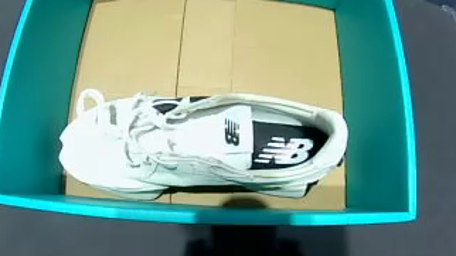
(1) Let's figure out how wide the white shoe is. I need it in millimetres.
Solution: about 79 millimeters
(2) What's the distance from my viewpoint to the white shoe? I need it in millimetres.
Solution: about 247 millimeters
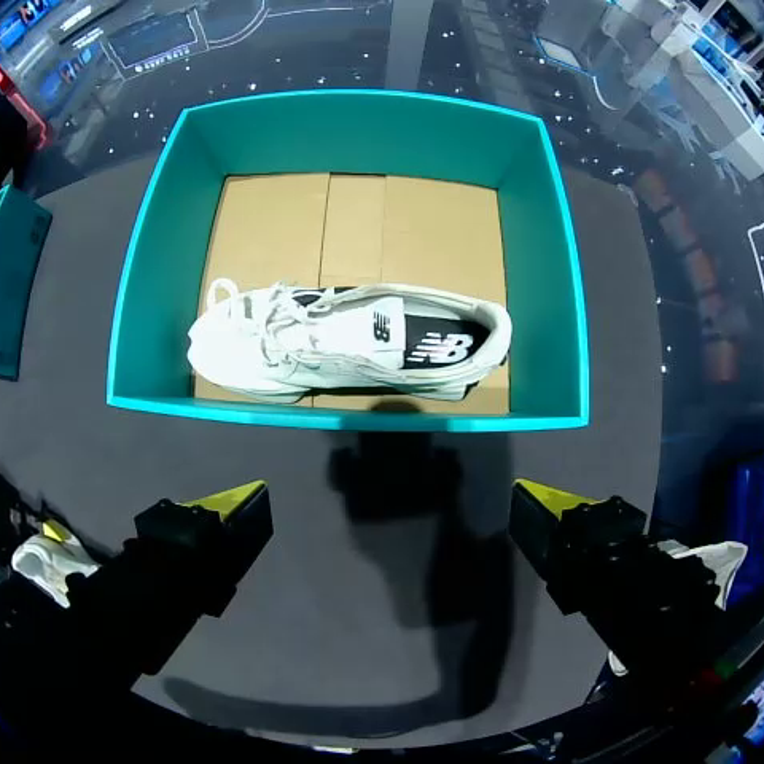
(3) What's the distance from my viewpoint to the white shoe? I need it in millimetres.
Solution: about 247 millimeters
